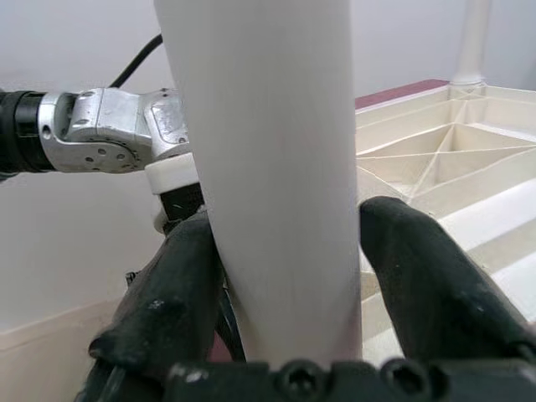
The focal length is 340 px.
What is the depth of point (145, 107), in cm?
21.9
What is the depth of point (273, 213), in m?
0.068
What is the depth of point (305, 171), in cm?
6.5
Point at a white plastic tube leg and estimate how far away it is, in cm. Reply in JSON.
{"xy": [261, 67], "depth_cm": 5.8}
